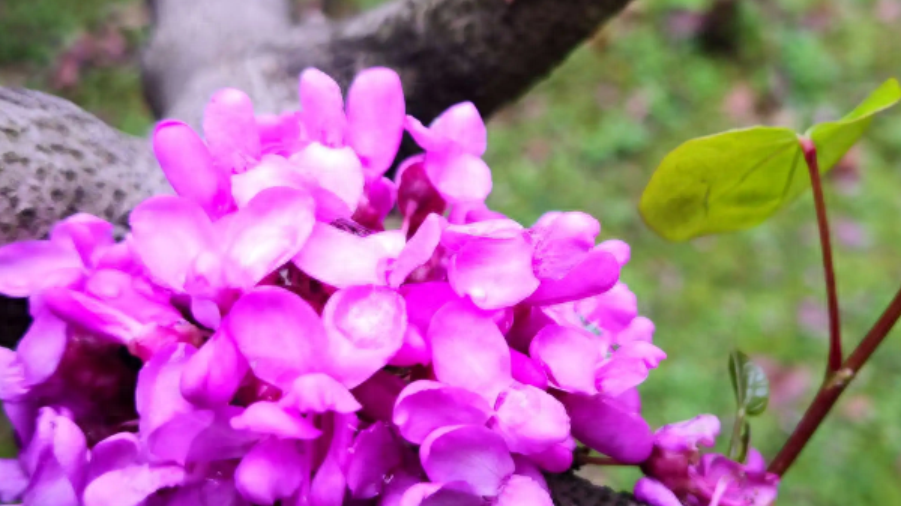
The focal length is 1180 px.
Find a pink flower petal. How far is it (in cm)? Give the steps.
Pixel: (349, 256)
Edge pixels: (293, 259), (400, 251)
Size in the image = sqrt((400 - 293)^2 + (259 - 251)^2) = 107 px
True size ≈ 1.1 cm
Distance from the camera = focal length * true size / size in the image = 1180 * 1.1 / 107 = 12.1 cm
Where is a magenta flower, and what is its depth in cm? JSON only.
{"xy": [709, 482], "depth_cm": 13.7}
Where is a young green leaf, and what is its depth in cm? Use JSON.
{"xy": [747, 173], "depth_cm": 15.6}
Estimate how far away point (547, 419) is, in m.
0.115
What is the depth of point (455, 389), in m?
0.114
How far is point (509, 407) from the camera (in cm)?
11.5
